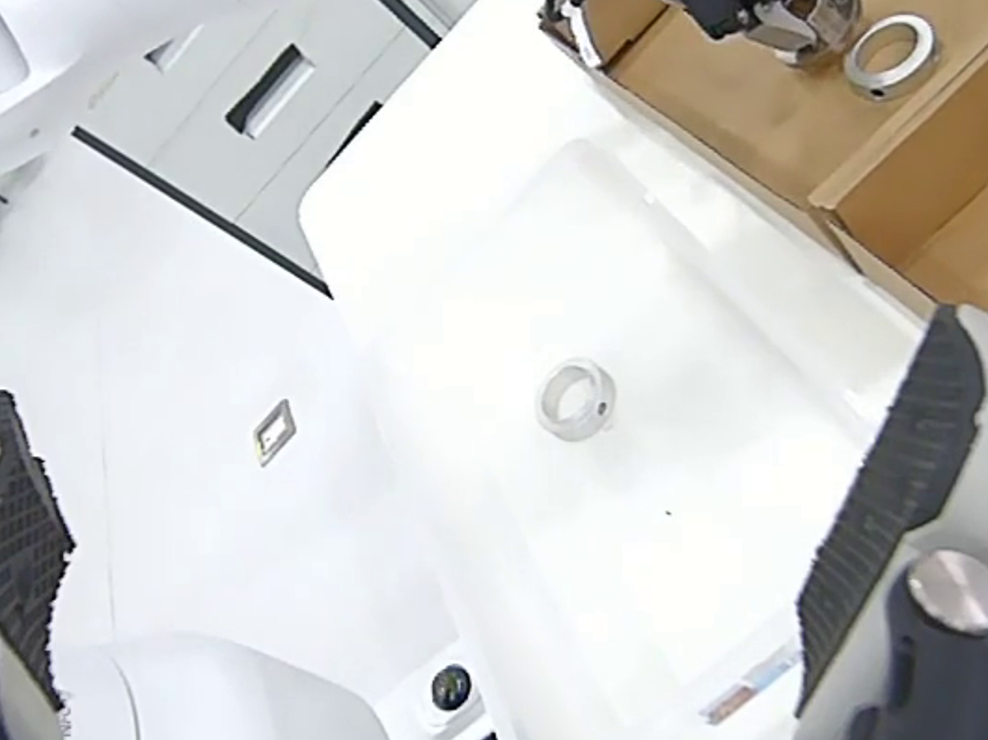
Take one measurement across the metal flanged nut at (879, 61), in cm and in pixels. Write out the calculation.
Physical span ≈ 5.4 cm
Endpoints: (851, 82), (929, 25)
Apparent span = √((929 − 851)² + (82 − 25)²) = 97 px
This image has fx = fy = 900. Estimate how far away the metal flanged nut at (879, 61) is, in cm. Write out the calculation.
Distance from the camera = focal length × physical span / apparent span = 900 × 5.4 / 97 = 50.1 cm
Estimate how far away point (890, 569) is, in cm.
8.0
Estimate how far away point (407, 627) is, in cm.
155.9
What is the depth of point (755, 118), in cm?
55.3
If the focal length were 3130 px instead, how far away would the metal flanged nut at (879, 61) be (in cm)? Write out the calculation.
Distance from the camera = focal length × physical span / apparent span = 3130 × 5.4 / 97 = 174.2 cm
